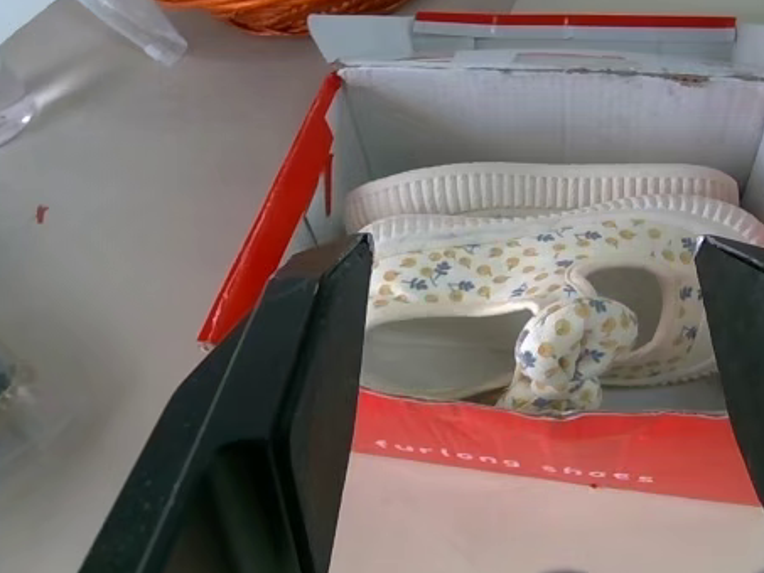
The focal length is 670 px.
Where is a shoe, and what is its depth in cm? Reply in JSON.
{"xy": [483, 189], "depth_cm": 26.9}
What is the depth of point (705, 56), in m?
0.295
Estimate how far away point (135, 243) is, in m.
0.355
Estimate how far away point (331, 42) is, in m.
0.309
